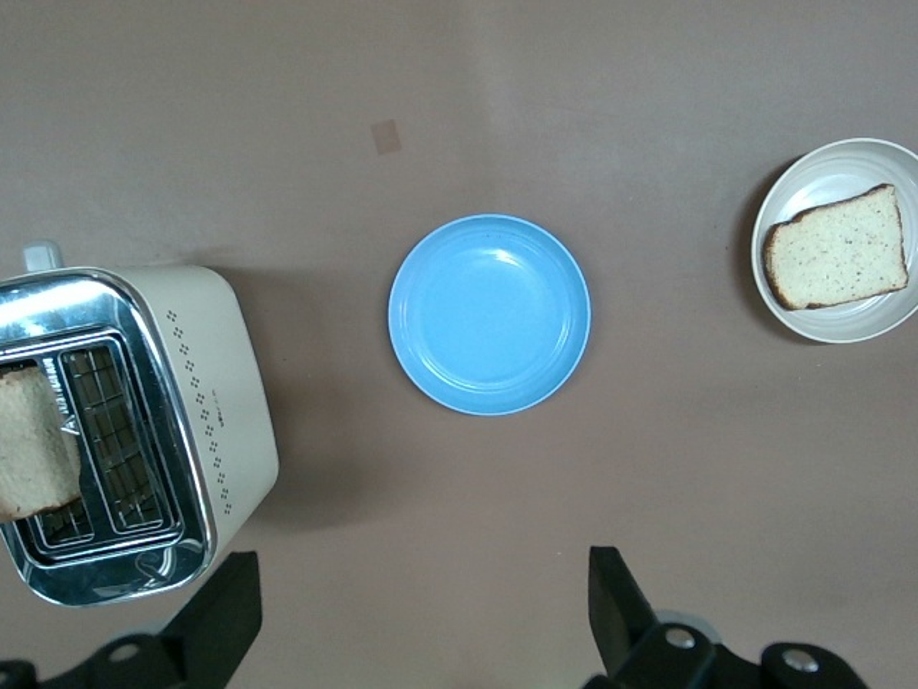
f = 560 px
Operator: Would a person carrying the toaster over to the blue plate at (489, 302) have to move it toward the right or the left side of the photo?
Robot: Right.
Operator: Is the blue plate at (489, 302) thinner than 9 cm in width?
Robot: No.
Operator: Looking at the blue plate at (489, 302), would the toaster have to come closer to the camera or go farther from it to end up there?
Robot: Farther.
